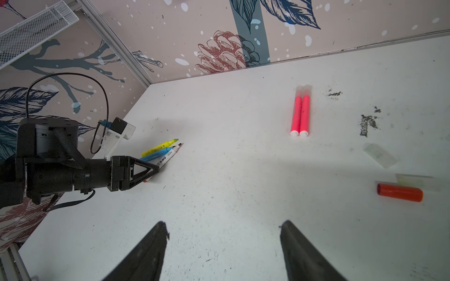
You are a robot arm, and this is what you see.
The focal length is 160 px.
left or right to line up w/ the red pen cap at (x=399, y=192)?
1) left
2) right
2
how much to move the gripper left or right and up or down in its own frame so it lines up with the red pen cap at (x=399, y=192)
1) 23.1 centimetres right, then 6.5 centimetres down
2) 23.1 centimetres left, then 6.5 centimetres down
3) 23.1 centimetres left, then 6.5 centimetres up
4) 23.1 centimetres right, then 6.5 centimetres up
1
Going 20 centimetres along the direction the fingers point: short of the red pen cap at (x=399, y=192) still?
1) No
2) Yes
1
